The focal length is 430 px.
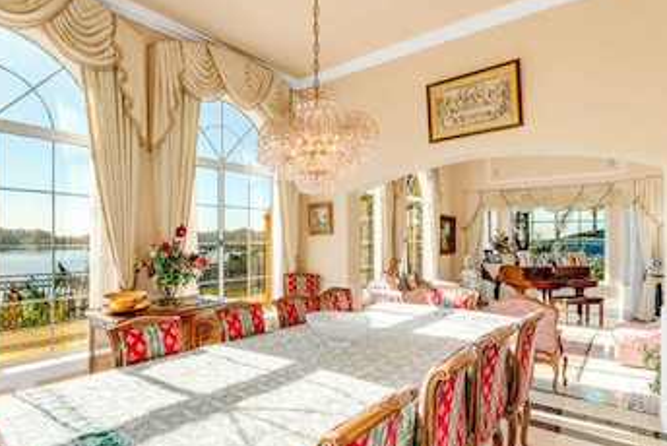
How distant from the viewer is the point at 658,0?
3.58 meters

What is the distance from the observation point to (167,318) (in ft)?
7.44

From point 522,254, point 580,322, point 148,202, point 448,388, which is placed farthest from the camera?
point 522,254

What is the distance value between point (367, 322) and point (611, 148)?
2.48m

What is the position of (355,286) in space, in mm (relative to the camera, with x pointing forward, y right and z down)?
(5195, 174, 767)

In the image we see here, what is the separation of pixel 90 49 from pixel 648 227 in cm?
851

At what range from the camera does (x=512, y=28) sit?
13.5 feet

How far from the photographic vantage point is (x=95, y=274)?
3154 mm

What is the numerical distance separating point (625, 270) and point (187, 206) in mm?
7807

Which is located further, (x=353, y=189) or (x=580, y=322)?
(x=580, y=322)

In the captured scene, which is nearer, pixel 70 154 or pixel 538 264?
pixel 70 154

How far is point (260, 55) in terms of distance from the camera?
15.3 feet

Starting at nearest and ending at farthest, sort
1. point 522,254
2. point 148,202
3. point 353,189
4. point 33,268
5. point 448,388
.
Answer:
point 448,388 → point 33,268 → point 148,202 → point 353,189 → point 522,254

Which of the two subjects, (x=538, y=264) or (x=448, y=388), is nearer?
(x=448, y=388)

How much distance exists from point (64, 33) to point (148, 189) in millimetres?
1323

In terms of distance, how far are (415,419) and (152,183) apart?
9.53ft

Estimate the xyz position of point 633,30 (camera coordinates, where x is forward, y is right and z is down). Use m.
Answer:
(3.66, 2.10, -1.40)

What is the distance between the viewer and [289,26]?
4085mm

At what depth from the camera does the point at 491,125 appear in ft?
13.7

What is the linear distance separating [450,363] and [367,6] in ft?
10.7

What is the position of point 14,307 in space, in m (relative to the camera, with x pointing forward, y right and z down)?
(2.74, -2.38, 0.63)

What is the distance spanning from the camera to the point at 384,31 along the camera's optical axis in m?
4.36

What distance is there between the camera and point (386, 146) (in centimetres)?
479
